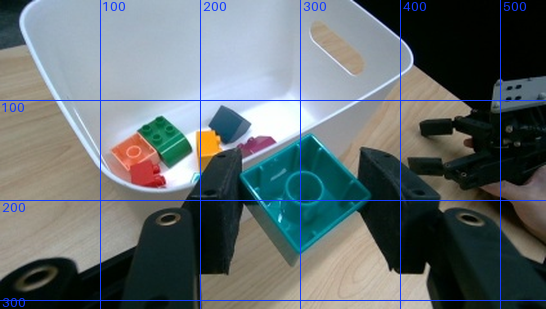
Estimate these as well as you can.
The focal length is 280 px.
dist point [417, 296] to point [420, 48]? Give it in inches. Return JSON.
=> {"value_in": 31.1}
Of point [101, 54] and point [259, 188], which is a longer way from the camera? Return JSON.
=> {"value": "point [101, 54]"}
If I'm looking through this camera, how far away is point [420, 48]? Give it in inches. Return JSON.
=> {"value_in": 33.0}
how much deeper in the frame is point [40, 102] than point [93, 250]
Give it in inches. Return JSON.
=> {"value_in": 2.7}
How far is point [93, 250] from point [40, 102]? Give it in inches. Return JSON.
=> {"value_in": 7.4}
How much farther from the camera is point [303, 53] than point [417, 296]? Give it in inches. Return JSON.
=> {"value_in": 2.8}
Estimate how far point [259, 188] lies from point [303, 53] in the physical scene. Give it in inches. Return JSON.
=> {"value_in": 11.3}
